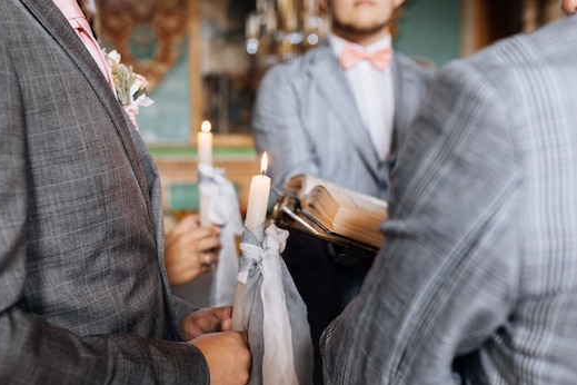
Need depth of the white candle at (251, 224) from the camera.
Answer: 107.9 cm
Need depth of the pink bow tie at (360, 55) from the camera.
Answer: 182.6 cm
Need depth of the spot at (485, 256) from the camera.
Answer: 87.8 cm
